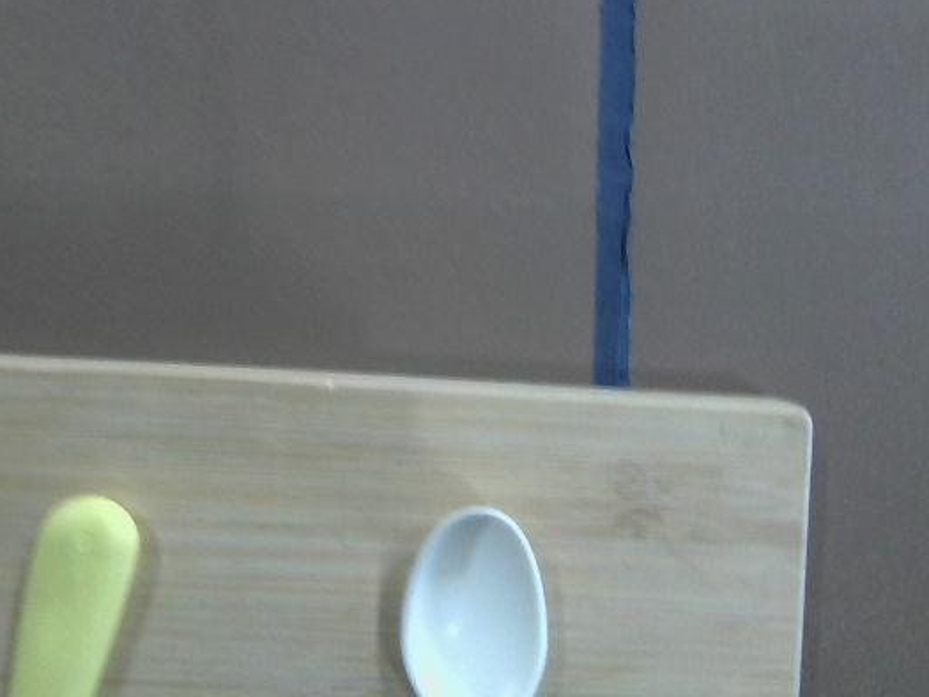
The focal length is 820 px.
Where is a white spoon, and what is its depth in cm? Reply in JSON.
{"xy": [475, 609], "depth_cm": 19.2}
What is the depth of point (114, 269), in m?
0.211
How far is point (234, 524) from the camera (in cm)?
19.4
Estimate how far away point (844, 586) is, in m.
0.217
